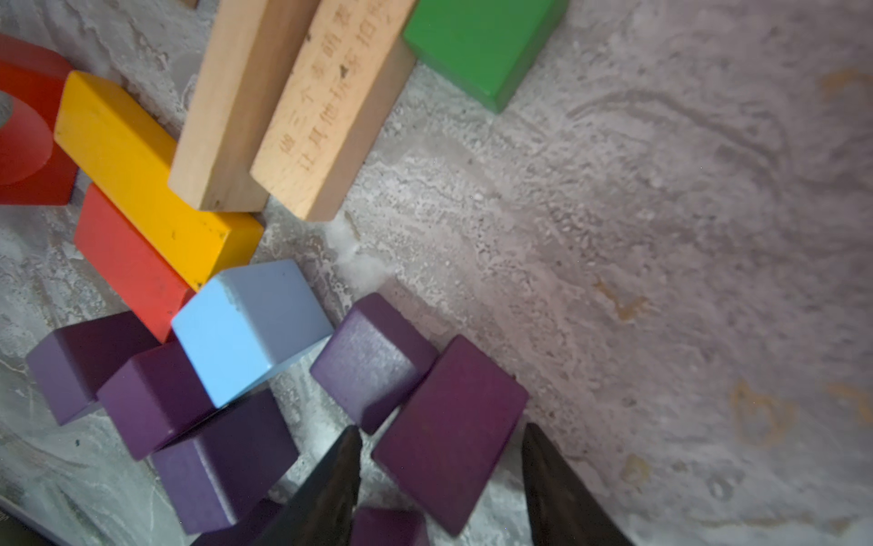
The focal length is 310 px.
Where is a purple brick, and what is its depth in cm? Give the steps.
Pixel: (441, 446)
Edges: (409, 400), (496, 463)
Apparent span = sqrt((496 - 409)^2 + (463 - 400)^2) = 107 px
True span ≈ 2.9 cm
Depth = focal length * true span / apparent span = 310 * 2.9 / 107 = 8.4 cm
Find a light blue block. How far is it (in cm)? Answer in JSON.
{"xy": [253, 321], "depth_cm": 8.8}
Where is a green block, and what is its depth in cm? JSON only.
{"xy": [480, 40], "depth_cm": 7.3}
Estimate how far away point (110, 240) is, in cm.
12.2
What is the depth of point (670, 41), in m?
0.075
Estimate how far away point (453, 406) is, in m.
0.089
